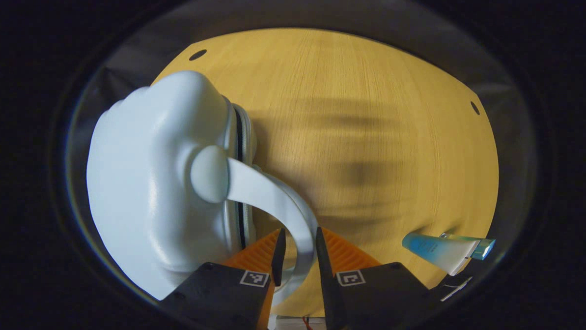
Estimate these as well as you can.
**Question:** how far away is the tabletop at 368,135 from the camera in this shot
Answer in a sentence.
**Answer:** The range from the camera to the tabletop at 368,135 is 201 millimetres.

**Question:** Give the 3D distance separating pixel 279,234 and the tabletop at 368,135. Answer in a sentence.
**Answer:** The Euclidean distance from pixel 279,234 to the tabletop at 368,135 measures 184 millimetres.

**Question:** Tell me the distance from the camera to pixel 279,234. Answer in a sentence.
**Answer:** The distance from the camera to pixel 279,234 is 120 millimetres.

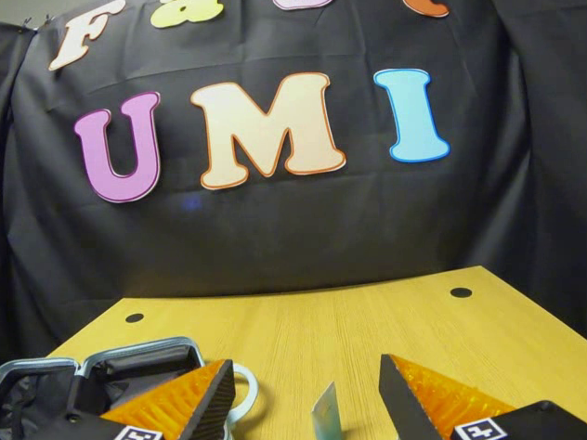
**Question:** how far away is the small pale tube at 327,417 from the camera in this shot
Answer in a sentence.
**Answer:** The range from the camera to the small pale tube at 327,417 is 257 millimetres.

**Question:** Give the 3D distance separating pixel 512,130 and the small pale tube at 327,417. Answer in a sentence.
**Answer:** The Euclidean distance from pixel 512,130 to the small pale tube at 327,417 measures 975 millimetres.

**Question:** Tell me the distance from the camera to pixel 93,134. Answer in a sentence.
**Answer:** The distance from the camera to pixel 93,134 is 696 millimetres.

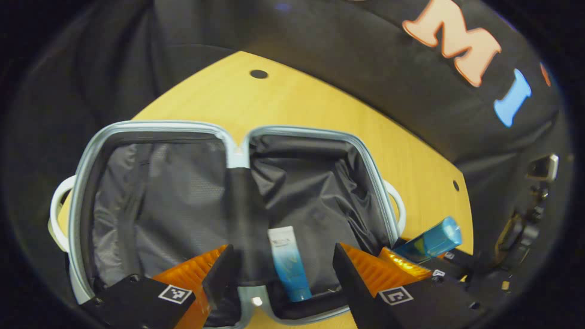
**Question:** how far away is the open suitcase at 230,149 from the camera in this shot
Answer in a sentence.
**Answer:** The range from the camera to the open suitcase at 230,149 is 241 millimetres.

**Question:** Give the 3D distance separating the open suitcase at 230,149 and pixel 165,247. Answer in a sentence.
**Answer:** The Euclidean distance from the open suitcase at 230,149 to pixel 165,247 measures 170 millimetres.

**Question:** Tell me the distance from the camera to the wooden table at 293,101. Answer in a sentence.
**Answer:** The distance from the camera to the wooden table at 293,101 is 457 millimetres.

